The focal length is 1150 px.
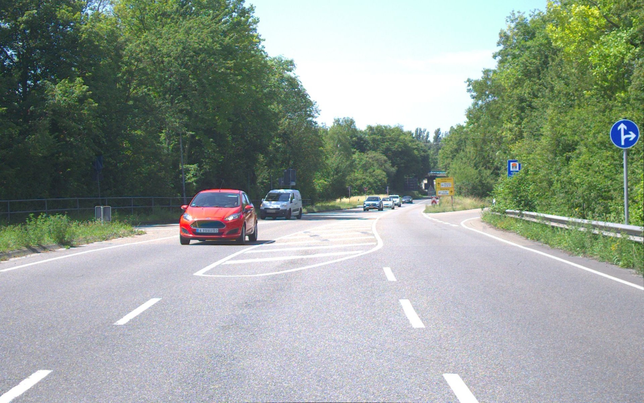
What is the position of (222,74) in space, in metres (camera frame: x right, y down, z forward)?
(-6.10, -7.61, 71.67)

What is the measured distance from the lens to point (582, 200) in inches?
1321

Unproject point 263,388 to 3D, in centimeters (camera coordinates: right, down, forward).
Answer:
(-42, 141, 856)

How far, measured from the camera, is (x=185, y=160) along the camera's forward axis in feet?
233

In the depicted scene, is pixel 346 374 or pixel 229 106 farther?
pixel 229 106

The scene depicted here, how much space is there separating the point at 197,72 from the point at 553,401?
191 feet

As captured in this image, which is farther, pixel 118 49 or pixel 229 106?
pixel 229 106

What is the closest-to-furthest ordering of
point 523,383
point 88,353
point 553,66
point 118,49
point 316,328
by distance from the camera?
point 523,383 < point 88,353 < point 316,328 < point 553,66 < point 118,49

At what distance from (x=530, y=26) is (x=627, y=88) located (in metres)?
19.1

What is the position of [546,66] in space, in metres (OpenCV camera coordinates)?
(10.67, -6.11, 54.07)

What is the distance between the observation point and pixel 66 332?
1149cm

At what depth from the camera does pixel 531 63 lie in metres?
55.7

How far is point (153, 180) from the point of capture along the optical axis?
64.3 meters

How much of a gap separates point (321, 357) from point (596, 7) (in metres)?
30.8

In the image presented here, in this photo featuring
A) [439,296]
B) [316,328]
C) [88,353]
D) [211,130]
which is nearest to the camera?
[88,353]

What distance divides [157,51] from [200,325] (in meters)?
54.9

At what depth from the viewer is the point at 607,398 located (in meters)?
8.23

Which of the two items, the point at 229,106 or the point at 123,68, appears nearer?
the point at 123,68

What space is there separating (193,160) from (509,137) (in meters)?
22.5

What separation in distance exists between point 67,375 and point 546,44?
47781 millimetres

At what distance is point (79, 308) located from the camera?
1389cm

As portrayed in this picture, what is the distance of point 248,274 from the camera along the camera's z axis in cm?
1914

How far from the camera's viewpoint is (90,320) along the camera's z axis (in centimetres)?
1254
